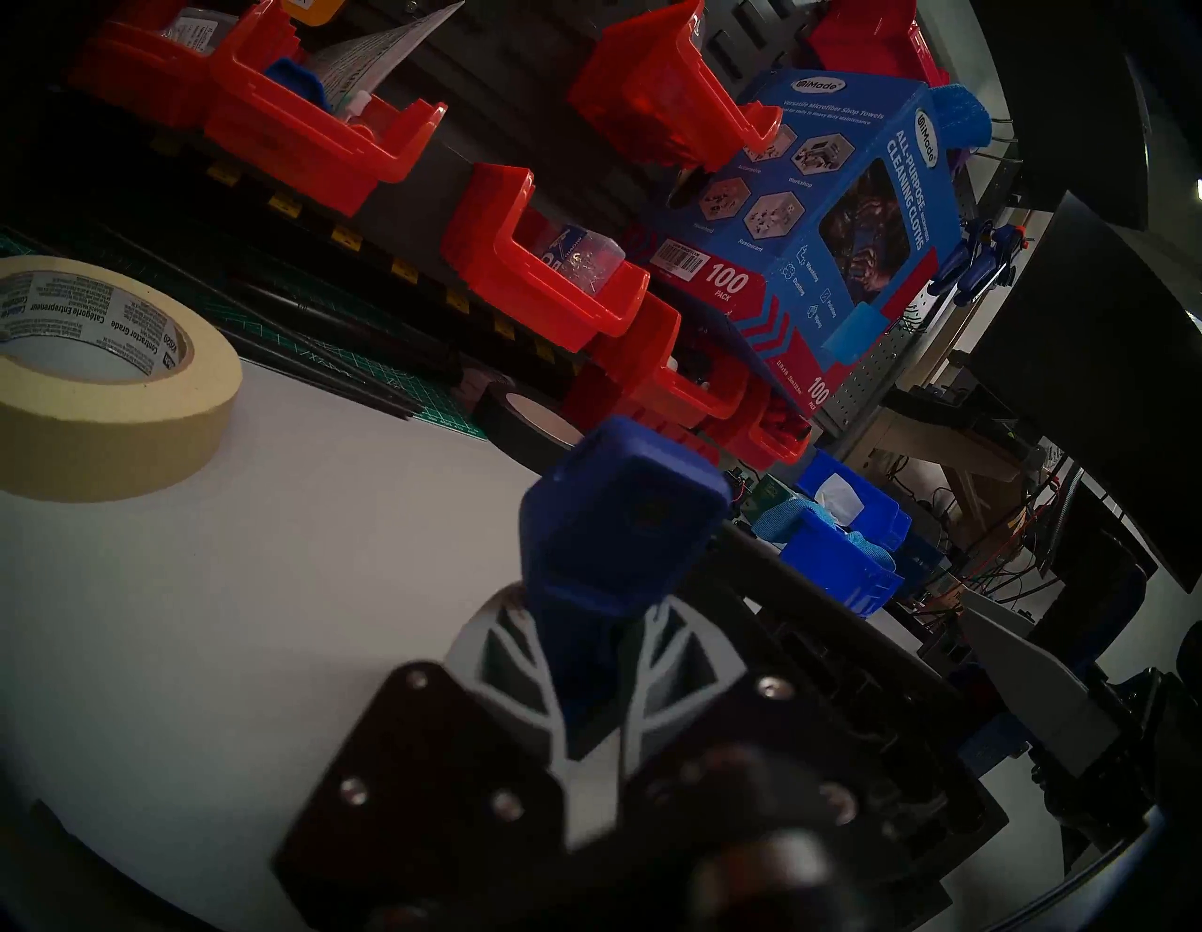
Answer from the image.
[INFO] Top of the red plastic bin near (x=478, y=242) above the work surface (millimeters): 147
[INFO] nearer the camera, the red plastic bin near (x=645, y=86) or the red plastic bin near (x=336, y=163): red plastic bin near (x=336, y=163)
